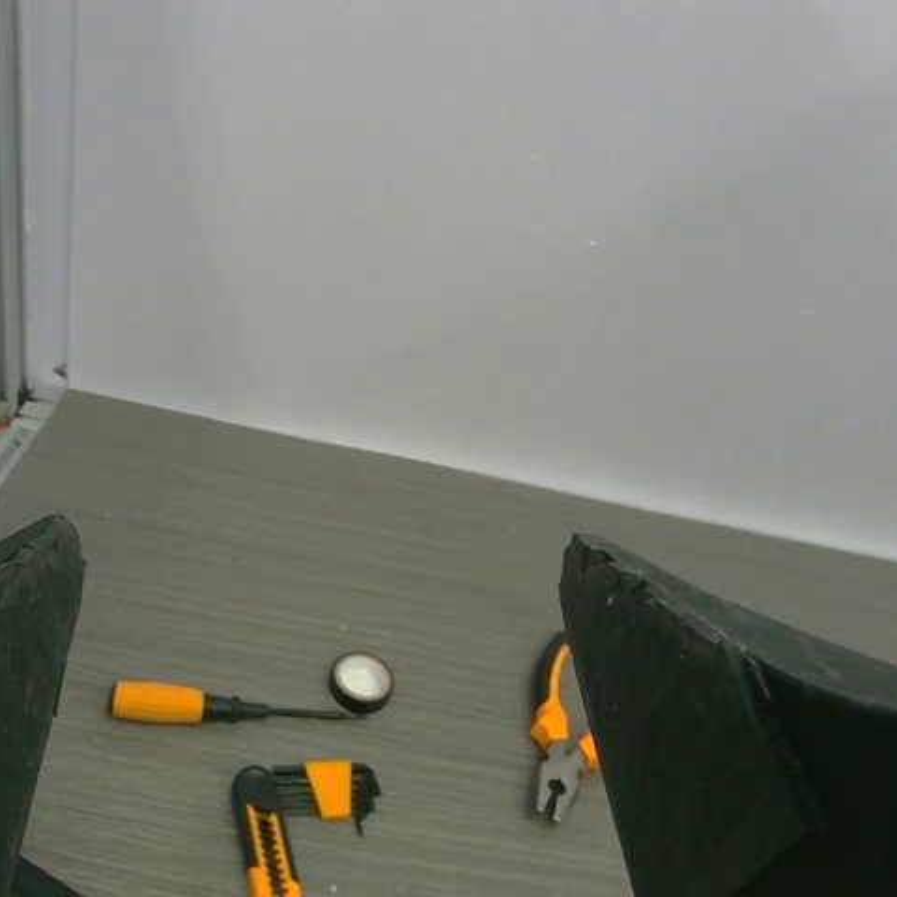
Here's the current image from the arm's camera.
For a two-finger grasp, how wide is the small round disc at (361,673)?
roughly 4.2 centimeters
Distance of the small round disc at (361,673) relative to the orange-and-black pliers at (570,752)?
roughly 14.2 centimeters
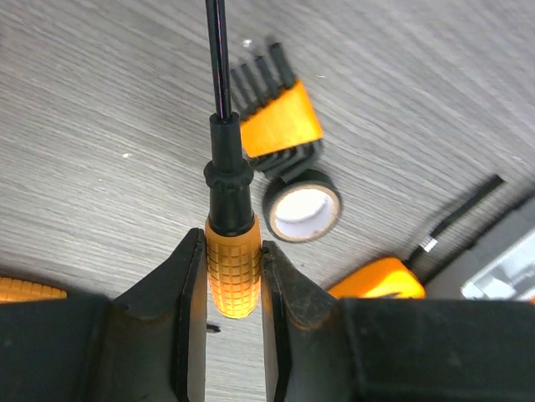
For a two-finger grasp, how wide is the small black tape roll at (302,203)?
roughly 4.2 centimeters
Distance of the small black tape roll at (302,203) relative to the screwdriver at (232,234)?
roughly 7.2 centimeters
